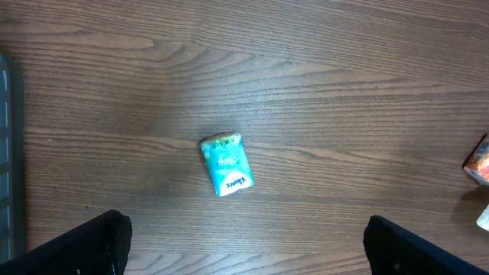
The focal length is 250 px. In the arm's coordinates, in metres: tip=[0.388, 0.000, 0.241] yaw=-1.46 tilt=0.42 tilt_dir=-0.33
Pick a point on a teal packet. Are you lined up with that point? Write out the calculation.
Teal packet: pixel (223, 149)
Going straight down, the gripper lands at: (212, 152)
Gap right in the picture ≈ 0.014 m
Gap up in the picture ≈ 0.005 m
Picture right, in the arm's axes = (cos(yaw), sin(yaw)) = (cos(-1.46), sin(-1.46)) = (0.111, -0.994)
Picture up, in the arm's axes = (-sin(yaw), cos(yaw)) = (0.994, 0.111)
Move = gap right * picture right + gap up * picture up = 0.014 * (0.111, -0.994) + 0.005 * (0.994, 0.111) = (0.007, -0.013) m
New position = tip + move = (0.388, 0.000) + (0.007, -0.013) = (0.395, -0.013) m
Distance to move = sqrt(0.007^2 + (-0.013)^2) = 0.015 m
Lined up (within 0.02 m)? 0.015 < 0.02, so yes
